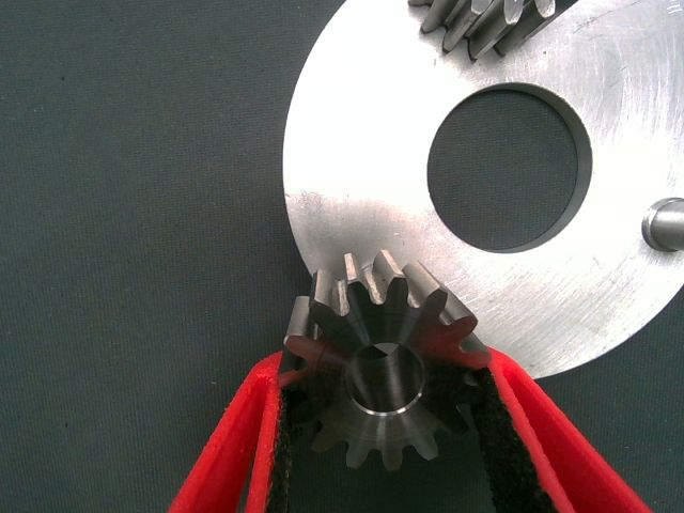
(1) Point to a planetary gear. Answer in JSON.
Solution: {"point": [379, 369]}
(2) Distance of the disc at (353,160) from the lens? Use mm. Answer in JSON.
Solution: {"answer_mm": 124}
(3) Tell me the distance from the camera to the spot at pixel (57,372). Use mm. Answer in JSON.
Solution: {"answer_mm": 137}
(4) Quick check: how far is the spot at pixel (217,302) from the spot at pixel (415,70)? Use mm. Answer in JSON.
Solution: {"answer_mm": 94}
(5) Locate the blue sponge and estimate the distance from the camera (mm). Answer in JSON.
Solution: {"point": null, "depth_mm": null}
